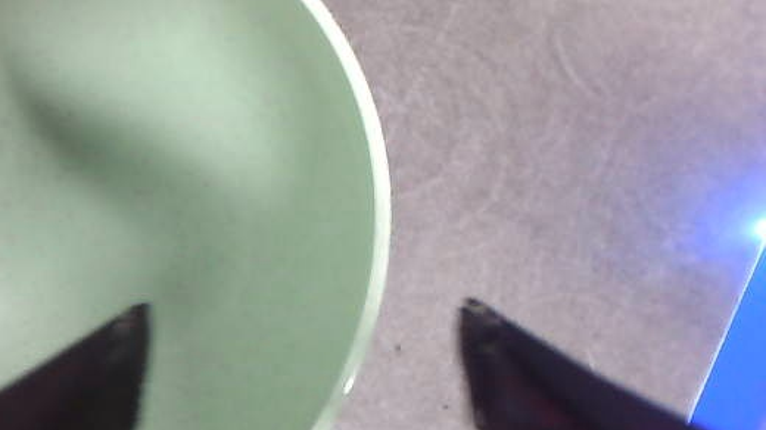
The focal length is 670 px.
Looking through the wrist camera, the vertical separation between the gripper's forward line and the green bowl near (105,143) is 0.7 centimeters up.
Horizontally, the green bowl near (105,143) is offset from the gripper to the left.
